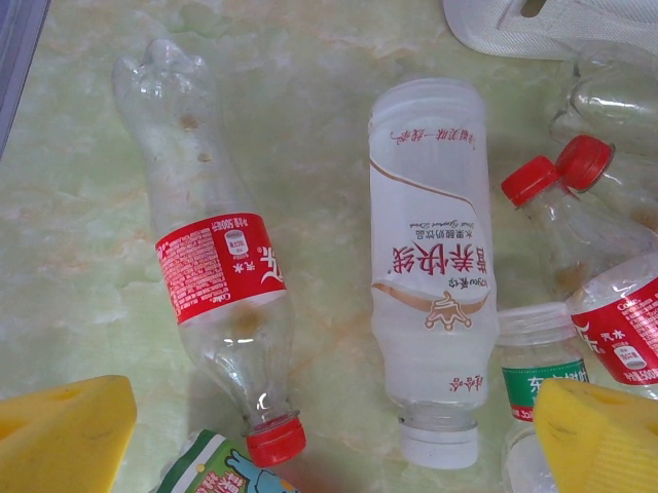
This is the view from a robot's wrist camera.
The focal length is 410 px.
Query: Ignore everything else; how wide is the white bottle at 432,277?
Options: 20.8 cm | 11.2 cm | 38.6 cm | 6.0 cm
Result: 6.0 cm
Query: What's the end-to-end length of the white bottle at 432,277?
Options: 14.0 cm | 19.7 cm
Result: 19.7 cm
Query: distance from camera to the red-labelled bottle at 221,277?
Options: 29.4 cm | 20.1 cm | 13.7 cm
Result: 20.1 cm
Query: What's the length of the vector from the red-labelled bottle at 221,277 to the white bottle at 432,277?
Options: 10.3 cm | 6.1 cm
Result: 10.3 cm
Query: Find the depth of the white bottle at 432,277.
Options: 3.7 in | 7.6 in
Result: 7.6 in
